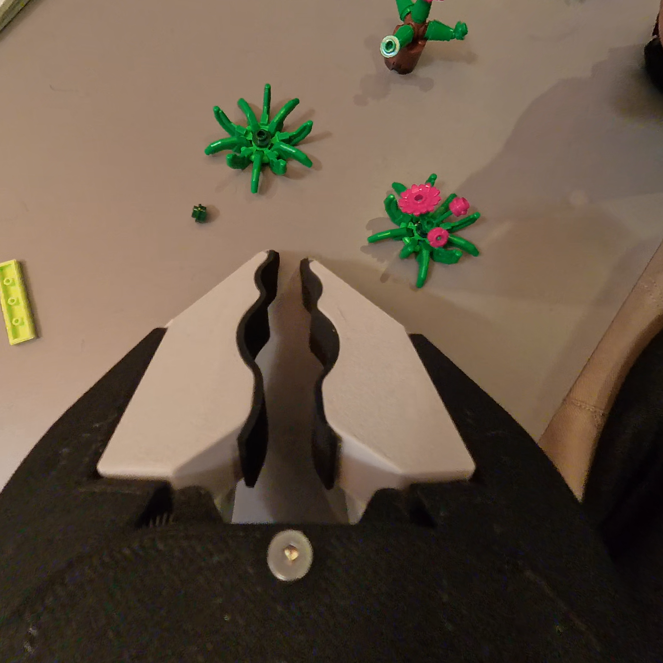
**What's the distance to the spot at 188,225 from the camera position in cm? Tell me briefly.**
Somewhere near 14.7 cm.

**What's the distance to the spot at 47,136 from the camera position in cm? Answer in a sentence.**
The depth is 14.0 cm.

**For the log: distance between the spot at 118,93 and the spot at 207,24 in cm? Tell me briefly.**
Best guess: 5.5 cm.

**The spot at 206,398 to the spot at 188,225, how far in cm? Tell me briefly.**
About 9.7 cm, straight-line.

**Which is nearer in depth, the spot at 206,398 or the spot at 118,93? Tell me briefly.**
The spot at 206,398, by the look of it.

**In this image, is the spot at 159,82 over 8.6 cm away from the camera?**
yes

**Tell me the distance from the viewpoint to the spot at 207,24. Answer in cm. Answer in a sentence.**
That's 16.0 cm.

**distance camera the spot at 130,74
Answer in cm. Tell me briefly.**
Depth: 15.0 cm.

